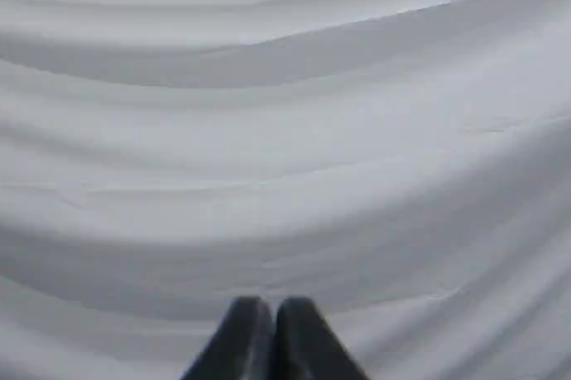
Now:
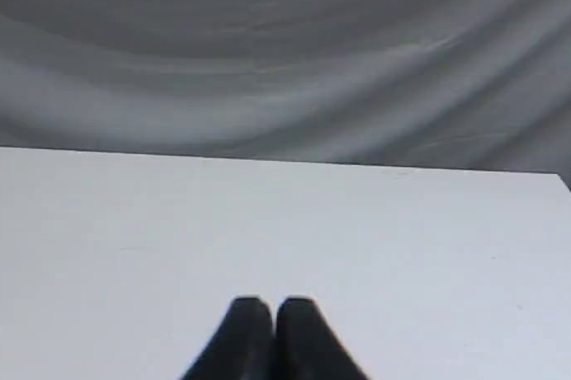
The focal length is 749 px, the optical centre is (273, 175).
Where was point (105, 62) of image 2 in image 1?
[125, 323]
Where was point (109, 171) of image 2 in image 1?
out of view
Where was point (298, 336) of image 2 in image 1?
on the gripper
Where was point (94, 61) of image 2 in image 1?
[114, 323]
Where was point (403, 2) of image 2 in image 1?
[412, 253]
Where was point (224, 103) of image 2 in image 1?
hidden
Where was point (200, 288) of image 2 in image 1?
out of view
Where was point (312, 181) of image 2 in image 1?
out of view
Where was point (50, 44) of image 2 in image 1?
[73, 309]
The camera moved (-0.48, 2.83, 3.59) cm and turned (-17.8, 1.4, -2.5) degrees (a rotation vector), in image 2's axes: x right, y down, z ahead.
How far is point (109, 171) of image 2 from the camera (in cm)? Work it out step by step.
Same point in image 1: out of view, so can't triangulate
Depth by eye ≈ 68.0 cm
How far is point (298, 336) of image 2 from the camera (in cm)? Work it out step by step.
Same point in image 1: it moves with the camera, so can't triangulate
Depth by eye ≈ 10.0 cm
